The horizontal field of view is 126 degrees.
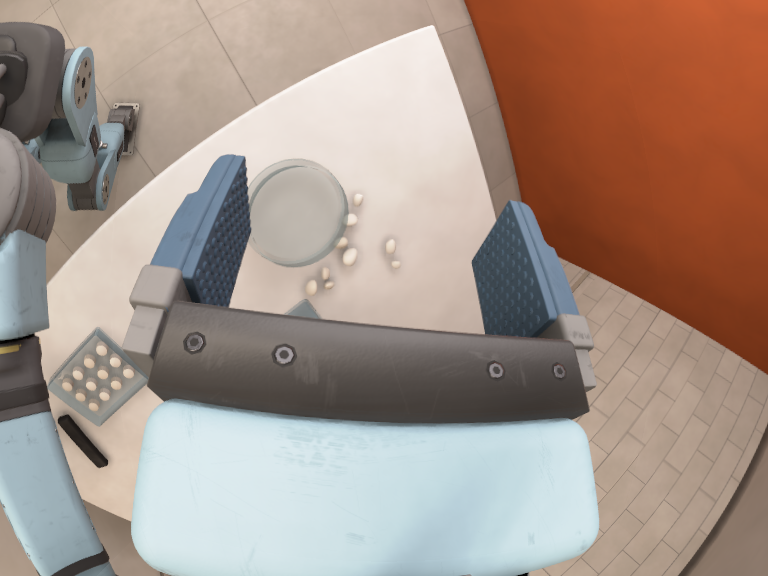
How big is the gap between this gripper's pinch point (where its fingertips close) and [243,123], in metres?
0.711

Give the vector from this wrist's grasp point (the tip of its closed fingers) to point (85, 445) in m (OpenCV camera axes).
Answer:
(-0.908, 0.509, 0.580)

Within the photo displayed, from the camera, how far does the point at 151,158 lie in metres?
1.200

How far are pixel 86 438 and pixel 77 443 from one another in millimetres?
38

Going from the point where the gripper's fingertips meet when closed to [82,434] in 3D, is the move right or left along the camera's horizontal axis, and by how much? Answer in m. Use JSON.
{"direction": "left", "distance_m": 0.903}

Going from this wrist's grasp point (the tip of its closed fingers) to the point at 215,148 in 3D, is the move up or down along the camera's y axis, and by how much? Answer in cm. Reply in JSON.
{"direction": "up", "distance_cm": 28.0}

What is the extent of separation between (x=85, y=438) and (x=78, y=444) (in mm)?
37

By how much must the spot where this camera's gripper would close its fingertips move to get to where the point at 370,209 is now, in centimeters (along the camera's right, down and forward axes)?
(-3.3, -18.6, 80.6)

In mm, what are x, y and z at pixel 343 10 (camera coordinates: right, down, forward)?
(-195, -1339, 1301)

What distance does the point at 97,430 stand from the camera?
29.32 inches

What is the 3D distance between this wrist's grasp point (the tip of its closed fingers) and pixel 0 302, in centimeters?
28.3

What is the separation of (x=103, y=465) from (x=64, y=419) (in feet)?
0.735

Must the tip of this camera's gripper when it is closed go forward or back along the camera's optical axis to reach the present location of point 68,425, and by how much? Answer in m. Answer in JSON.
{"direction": "forward", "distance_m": 0.532}

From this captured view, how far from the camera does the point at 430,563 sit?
0.045 metres

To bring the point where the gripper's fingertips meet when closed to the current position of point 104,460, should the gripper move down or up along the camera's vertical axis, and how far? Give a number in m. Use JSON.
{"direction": "down", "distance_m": 0.582}

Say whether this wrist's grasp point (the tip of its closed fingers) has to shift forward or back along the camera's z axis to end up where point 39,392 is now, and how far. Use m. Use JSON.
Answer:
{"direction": "forward", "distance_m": 0.048}

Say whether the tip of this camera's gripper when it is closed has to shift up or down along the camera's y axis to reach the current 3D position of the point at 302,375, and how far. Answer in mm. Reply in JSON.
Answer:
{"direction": "down", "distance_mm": 44}

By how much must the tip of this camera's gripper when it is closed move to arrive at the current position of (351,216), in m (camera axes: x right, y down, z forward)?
(-0.081, -0.158, 0.765)

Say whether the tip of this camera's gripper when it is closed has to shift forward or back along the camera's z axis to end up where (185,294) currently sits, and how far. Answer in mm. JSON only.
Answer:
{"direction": "back", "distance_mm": 51}

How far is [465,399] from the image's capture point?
2.54 inches
